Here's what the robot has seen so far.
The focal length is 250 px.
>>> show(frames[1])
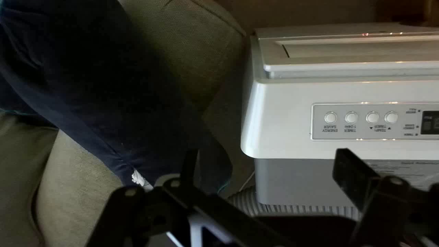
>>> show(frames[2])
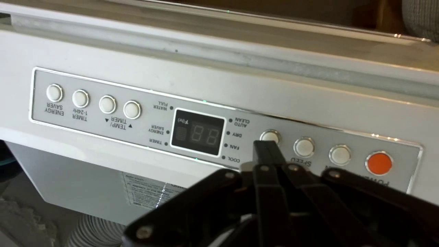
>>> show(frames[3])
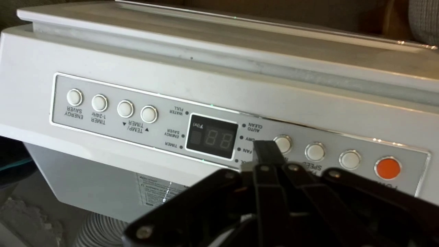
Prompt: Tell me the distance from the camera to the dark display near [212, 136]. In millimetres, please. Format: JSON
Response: {"answer_mm": 210}

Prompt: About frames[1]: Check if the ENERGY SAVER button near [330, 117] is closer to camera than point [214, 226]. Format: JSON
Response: {"answer": false}

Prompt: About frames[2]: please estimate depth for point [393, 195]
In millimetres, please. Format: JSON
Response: {"answer_mm": 104}

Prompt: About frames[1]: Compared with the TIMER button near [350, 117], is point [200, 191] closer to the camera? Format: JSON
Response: {"answer": true}

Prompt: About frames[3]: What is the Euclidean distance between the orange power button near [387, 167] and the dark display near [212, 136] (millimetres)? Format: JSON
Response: {"answer_mm": 135}

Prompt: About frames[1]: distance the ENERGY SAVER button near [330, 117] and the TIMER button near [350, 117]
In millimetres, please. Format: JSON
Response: {"answer_mm": 25}

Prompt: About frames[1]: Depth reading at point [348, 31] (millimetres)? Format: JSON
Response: {"answer_mm": 521}

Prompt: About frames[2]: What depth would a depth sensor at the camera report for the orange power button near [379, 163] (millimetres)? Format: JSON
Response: {"answer_mm": 181}

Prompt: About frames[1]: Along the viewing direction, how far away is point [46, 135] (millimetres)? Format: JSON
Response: {"answer_mm": 631}

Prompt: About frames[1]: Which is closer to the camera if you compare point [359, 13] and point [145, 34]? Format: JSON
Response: {"answer": "point [145, 34]"}

